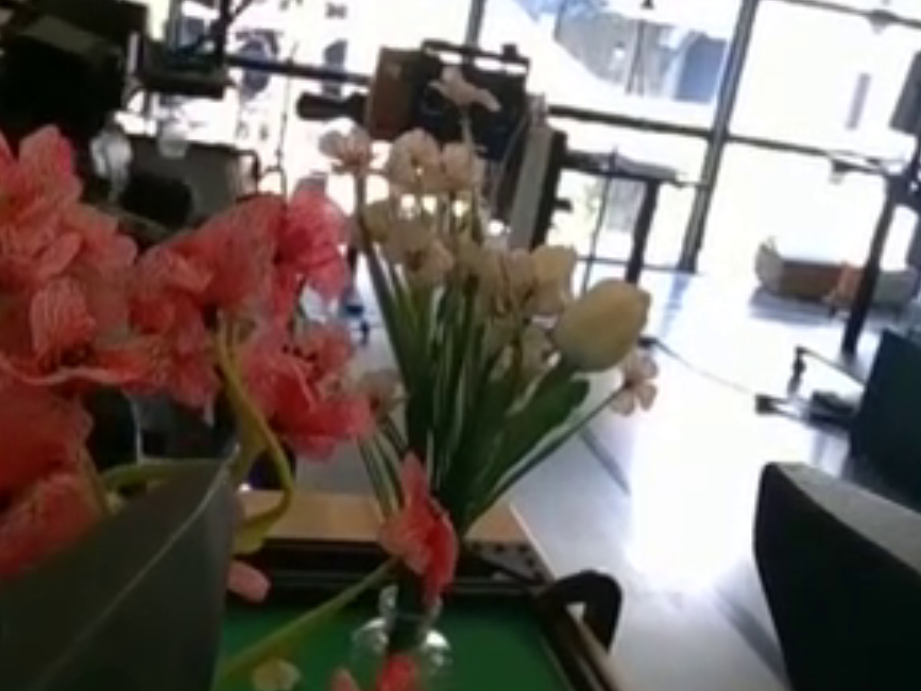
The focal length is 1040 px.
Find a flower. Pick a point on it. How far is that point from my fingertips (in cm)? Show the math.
Where the fingertips would meet: pixel (522, 516), depth ≈ 10.9 cm
Flower: pixel (600, 323), depth ≈ 45.3 cm
Forward = object depth − fingertip depth = 45.3 − 10.9 = 34.4 cm
Right of the fingertips ≈ 6.7 cm
Down from the fingertips ≈ -2.6 cm
Straight-line distance = √(forward² + right² + down²) = √(34.4² + 6.7² + (-2.6)²) = 35.1 cm
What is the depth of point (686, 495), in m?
3.204
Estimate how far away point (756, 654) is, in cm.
239.4
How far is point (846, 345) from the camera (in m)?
4.607
